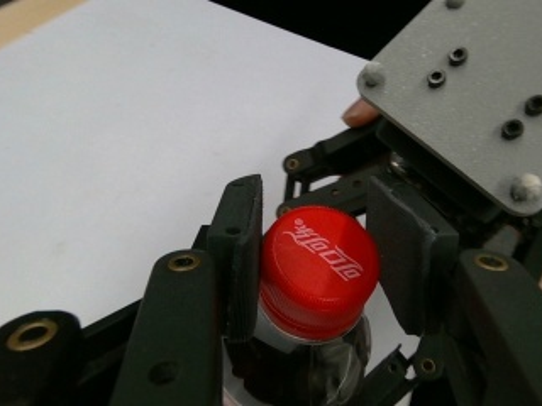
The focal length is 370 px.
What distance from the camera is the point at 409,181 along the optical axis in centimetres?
14.5

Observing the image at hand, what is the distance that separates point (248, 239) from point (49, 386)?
43 millimetres

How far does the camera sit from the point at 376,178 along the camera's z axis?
11.6 centimetres

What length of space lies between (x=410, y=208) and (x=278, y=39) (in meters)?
0.449

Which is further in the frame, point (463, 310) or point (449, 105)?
point (449, 105)

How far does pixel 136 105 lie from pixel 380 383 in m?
0.345

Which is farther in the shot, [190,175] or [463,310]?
[190,175]

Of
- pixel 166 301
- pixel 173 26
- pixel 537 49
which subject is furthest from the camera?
pixel 173 26

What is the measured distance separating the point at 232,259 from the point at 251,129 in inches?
12.41

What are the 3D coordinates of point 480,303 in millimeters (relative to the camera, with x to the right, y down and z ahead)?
(37, 18, 62)

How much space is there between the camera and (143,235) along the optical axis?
0.302 meters

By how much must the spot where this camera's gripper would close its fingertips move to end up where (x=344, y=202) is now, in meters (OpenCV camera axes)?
(0.017, -0.008, 0.048)

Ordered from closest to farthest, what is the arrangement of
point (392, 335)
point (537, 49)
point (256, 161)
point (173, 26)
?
point (537, 49) → point (392, 335) → point (256, 161) → point (173, 26)

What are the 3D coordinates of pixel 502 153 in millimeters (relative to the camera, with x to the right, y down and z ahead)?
(59, -13, 90)

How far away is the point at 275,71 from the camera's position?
0.442 metres

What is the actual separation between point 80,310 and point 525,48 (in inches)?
11.36

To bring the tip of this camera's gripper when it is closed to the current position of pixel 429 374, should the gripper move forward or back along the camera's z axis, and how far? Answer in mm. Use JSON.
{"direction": "forward", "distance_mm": 26}

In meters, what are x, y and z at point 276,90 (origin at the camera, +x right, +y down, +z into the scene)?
(0.007, -0.129, 0.422)

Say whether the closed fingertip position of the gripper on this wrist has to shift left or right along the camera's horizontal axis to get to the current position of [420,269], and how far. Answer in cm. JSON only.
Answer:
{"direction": "right", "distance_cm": 1.8}

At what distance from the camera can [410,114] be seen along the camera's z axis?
97mm

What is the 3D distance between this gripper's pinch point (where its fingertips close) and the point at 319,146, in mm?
67

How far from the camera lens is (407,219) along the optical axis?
86 mm

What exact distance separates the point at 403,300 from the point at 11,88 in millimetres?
424

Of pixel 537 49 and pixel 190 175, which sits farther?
pixel 190 175

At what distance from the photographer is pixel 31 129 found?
0.346 metres

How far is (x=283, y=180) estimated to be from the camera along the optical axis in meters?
0.351

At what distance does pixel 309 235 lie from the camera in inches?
3.80
